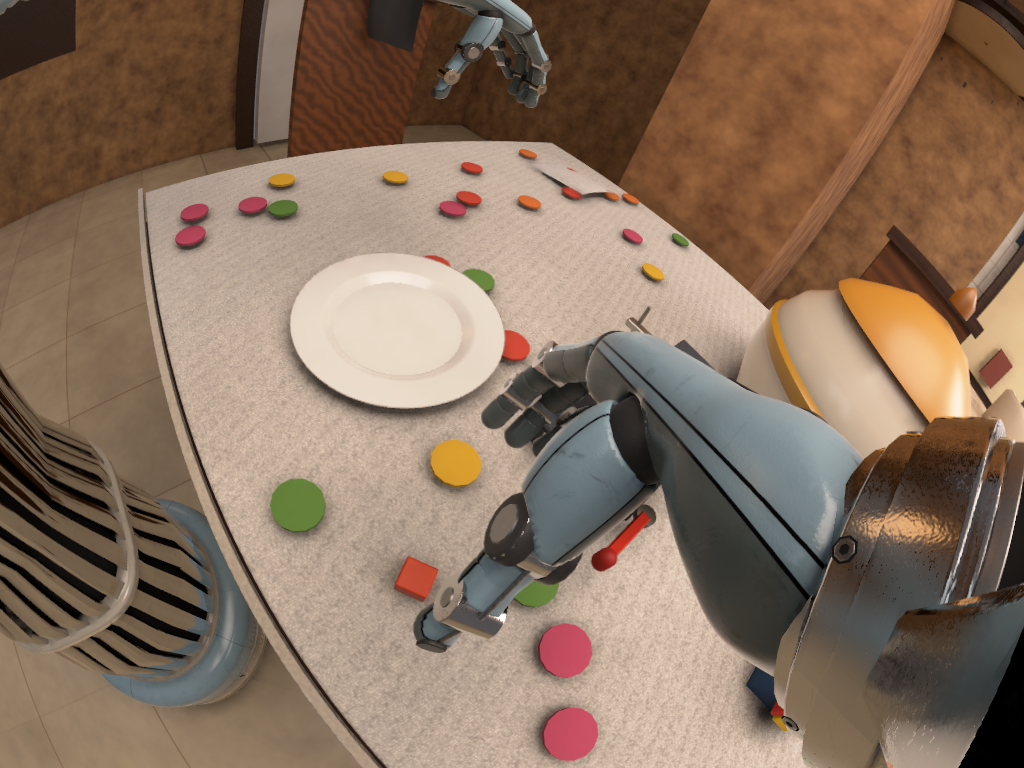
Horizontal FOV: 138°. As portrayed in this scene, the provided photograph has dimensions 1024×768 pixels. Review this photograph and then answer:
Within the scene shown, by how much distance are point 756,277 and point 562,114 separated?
2.281 m

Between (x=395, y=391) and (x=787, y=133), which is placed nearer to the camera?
(x=395, y=391)

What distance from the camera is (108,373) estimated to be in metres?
0.994

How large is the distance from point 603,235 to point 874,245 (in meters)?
1.826

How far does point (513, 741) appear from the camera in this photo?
25.8cm

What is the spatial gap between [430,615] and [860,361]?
51.5 centimetres

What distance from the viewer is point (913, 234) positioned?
1329mm

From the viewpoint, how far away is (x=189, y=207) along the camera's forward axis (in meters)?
0.504

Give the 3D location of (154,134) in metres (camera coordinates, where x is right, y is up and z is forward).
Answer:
(-2.178, 1.520, 1.605)

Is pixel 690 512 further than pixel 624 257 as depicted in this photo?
No

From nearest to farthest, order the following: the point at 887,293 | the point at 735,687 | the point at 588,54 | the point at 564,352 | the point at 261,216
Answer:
the point at 564,352
the point at 735,687
the point at 887,293
the point at 261,216
the point at 588,54

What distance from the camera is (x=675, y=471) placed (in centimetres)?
7.7

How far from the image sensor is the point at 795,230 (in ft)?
2.861

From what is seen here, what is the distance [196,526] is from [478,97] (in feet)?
11.760

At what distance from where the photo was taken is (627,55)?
2.027 meters

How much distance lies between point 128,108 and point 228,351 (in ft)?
8.671

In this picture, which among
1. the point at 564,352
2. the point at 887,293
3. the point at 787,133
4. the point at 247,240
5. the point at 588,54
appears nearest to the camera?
the point at 564,352

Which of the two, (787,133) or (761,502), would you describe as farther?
(787,133)

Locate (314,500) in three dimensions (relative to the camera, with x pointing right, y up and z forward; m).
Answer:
(-0.169, -0.100, 0.327)

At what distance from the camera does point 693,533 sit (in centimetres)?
6.7

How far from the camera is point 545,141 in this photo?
108.63 inches

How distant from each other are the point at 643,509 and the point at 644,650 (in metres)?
0.142

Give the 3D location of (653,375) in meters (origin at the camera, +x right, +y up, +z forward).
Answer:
(0.037, 0.002, 0.105)
